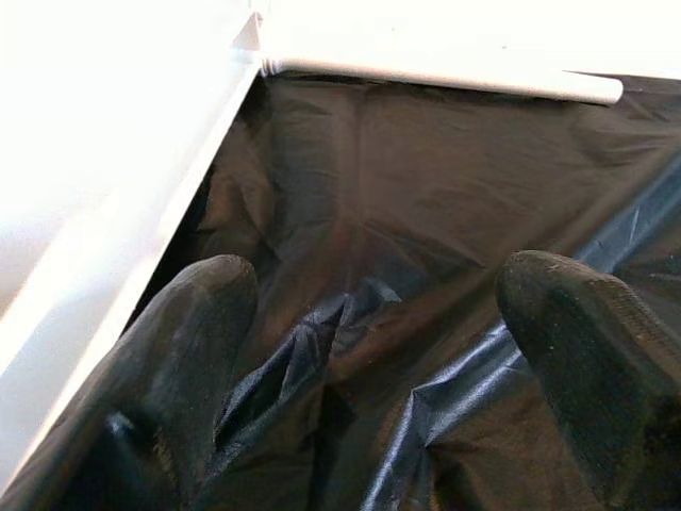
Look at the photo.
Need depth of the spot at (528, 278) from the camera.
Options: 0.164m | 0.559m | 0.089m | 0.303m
0.089m
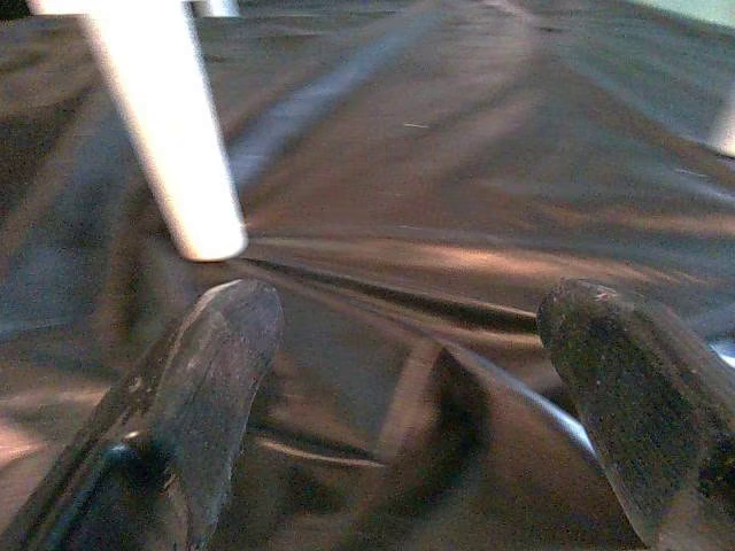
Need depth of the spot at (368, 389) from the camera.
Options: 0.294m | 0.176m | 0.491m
0.176m
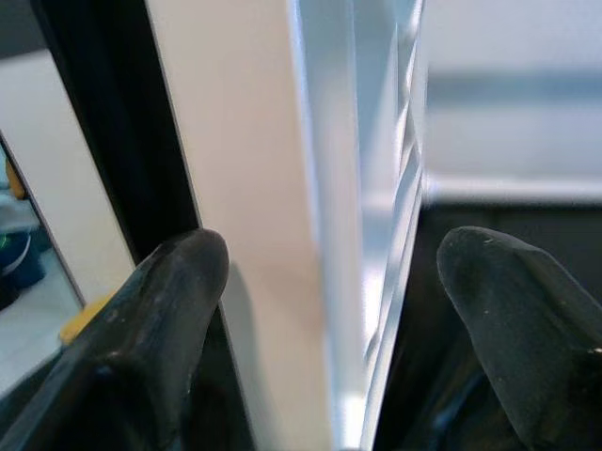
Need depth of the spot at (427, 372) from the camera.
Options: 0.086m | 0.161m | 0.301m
0.301m
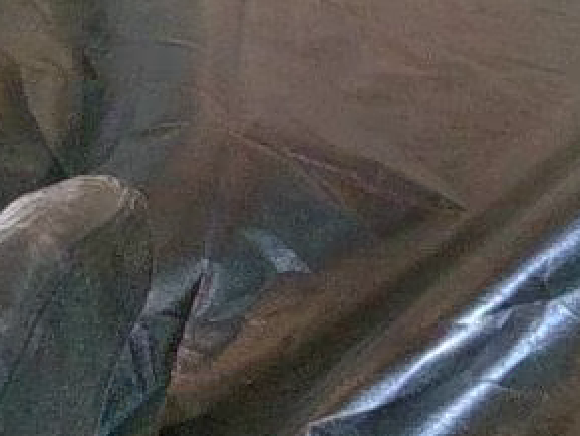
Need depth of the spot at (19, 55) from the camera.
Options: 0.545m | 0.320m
0.320m
